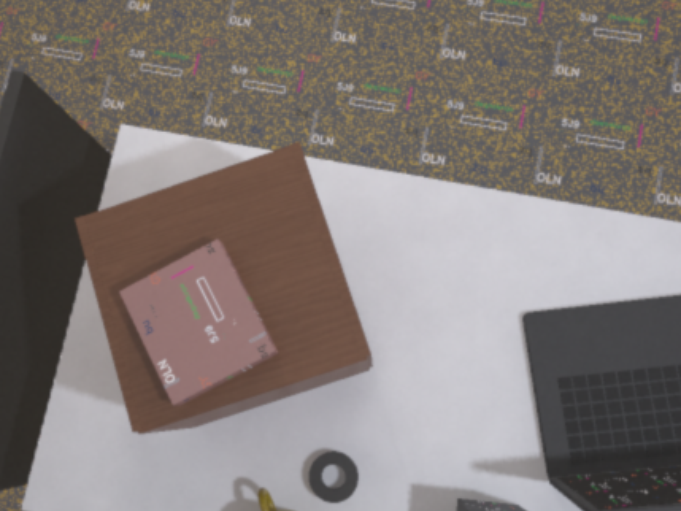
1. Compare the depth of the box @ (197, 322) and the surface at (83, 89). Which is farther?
The surface at (83, 89).
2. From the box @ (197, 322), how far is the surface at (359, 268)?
Around 34.4cm.
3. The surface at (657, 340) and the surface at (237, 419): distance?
Around 56.6cm.
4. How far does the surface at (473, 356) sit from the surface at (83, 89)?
Around 136.3cm.
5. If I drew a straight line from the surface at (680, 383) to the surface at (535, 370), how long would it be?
Around 18.1cm.
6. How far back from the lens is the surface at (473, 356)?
Around 105.9cm.
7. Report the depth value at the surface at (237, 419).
Around 105.7cm.
